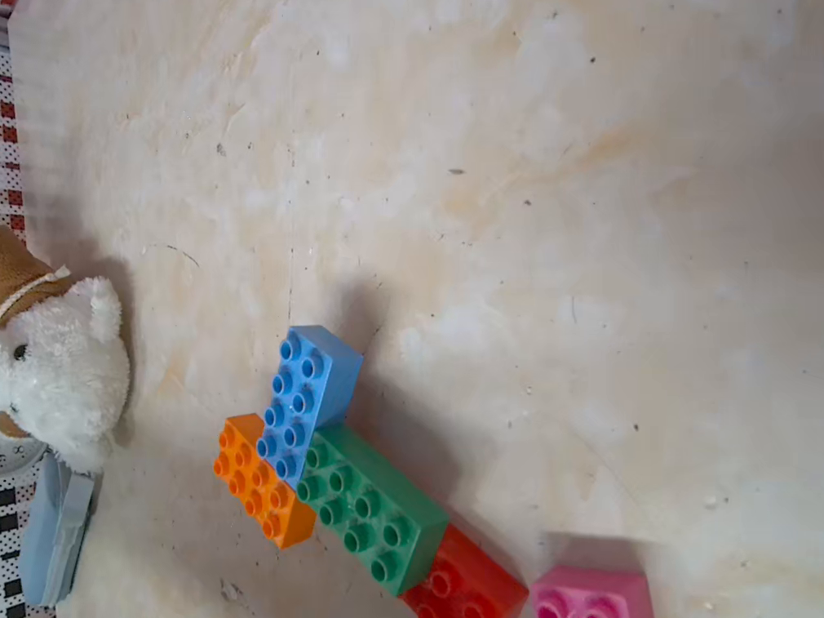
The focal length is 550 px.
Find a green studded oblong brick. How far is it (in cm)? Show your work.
Pixel: (385, 518)
Edge pixels: (306, 453), (431, 565)
Span in pixels = √((431 − 306)² + (565 − 453)²) = 168 px
True span ≈ 6.7 cm
Depth = focal length × true span ÷ span in pixels = 550 × 6.7 ÷ 168 = 21.9 cm
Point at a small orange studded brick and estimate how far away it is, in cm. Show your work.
Pixel: (265, 495)
Edge pixels: (225, 422), (293, 545)
Span in pixels = √((293 − 225)² + (545 − 422)²) = 141 px
True span ≈ 6.9 cm
Depth = focal length × true span ÷ span in pixels = 550 × 6.9 ÷ 141 = 26.9 cm
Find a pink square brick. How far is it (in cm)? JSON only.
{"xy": [591, 606], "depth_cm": 17.3}
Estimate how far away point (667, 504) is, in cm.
17.6
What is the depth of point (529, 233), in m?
0.203
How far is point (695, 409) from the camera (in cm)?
16.8
